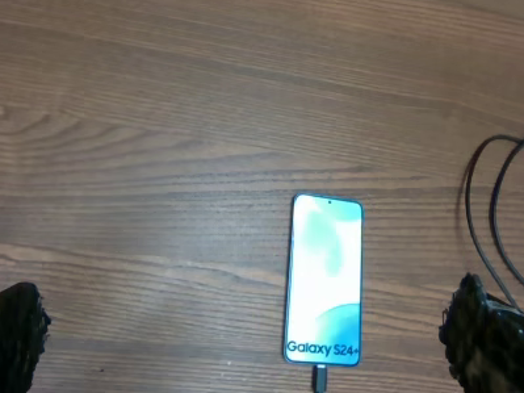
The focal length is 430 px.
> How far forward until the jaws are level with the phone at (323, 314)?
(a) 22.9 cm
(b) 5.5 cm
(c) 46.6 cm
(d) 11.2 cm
(a)
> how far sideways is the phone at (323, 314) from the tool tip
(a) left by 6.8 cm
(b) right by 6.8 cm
(b)
